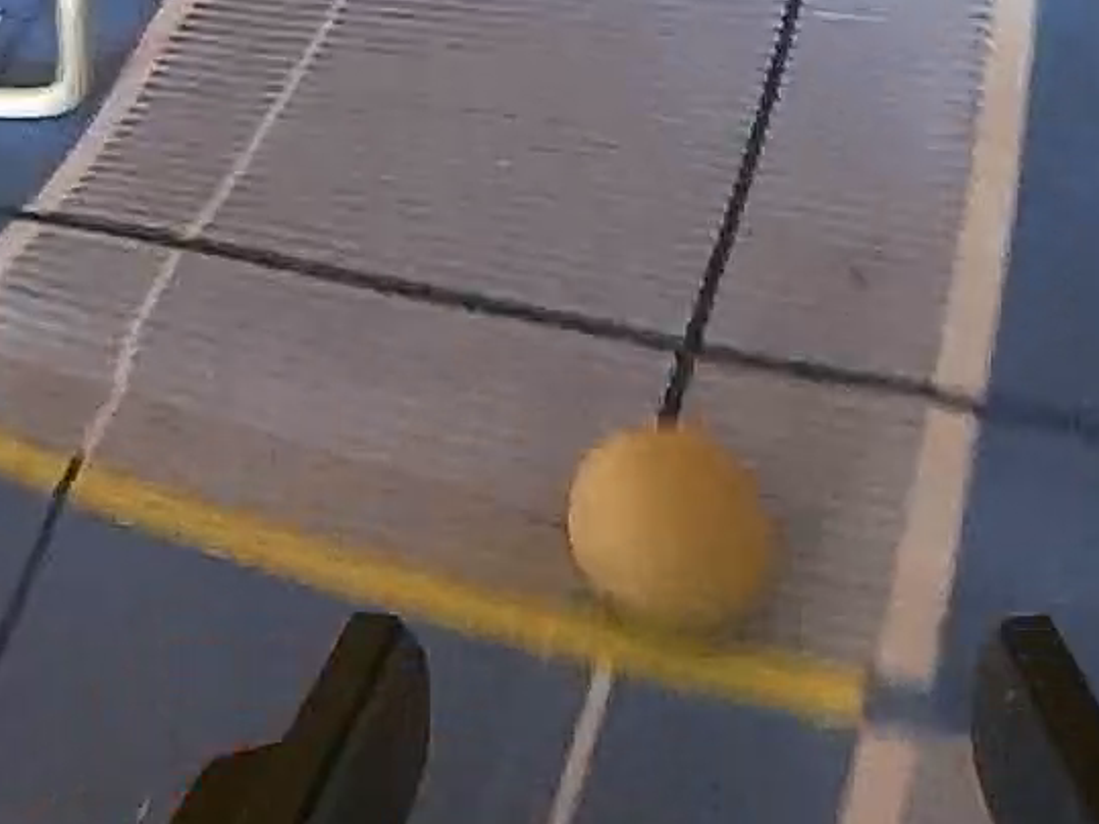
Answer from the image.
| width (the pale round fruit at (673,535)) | 2.6 cm. |
